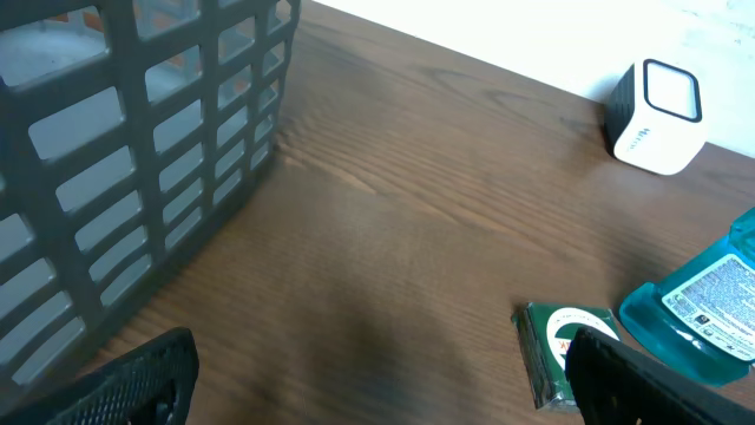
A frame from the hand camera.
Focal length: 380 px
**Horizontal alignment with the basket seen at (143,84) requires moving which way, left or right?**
Left

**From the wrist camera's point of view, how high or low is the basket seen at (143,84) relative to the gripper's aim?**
5.6 centimetres up

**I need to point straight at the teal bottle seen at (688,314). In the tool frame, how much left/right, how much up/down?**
20.3 centimetres right; 9.8 centimetres down

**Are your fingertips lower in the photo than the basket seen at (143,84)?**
Yes

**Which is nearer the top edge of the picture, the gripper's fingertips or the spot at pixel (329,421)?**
The gripper's fingertips

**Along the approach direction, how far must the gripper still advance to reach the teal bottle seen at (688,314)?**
About 12.5 centimetres

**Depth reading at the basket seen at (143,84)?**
About 11.9 centimetres

